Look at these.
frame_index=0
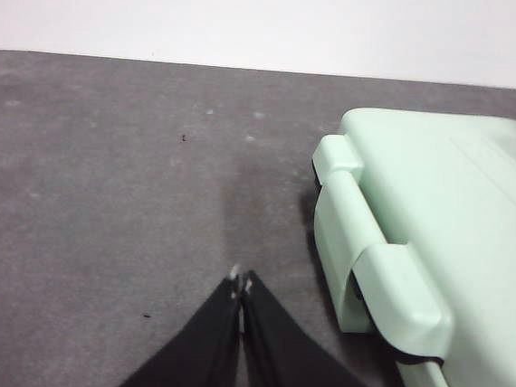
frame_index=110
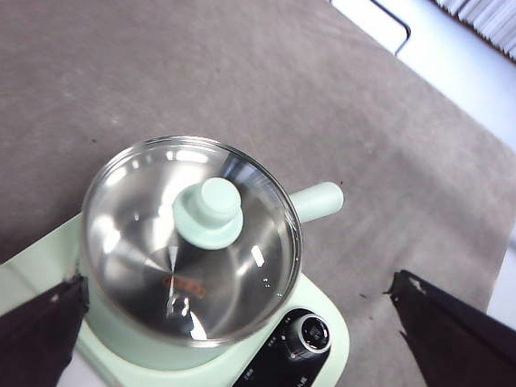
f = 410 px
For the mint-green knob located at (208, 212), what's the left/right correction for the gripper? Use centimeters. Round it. 2 centimeters to the left.
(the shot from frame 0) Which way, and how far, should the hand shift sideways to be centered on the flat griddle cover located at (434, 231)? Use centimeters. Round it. 9 centimeters to the right.
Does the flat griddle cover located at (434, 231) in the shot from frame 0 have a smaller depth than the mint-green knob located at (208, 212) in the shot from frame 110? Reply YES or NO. YES.
